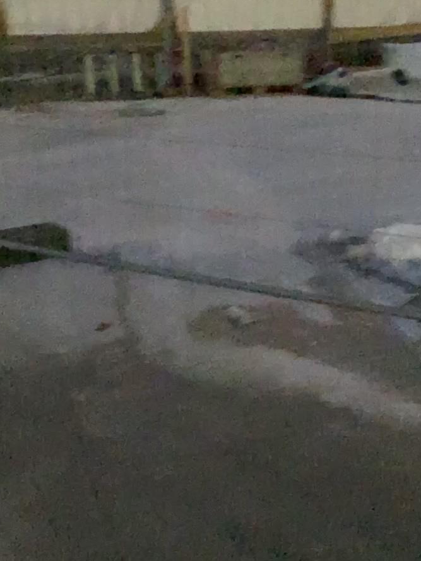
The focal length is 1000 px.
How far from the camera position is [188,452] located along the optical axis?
3.14 m

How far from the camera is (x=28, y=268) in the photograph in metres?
4.93

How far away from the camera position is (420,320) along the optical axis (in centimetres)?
411

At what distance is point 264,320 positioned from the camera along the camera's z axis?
4251mm

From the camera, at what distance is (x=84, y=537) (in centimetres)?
269

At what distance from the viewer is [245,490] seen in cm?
292

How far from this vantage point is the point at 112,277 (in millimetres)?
4803
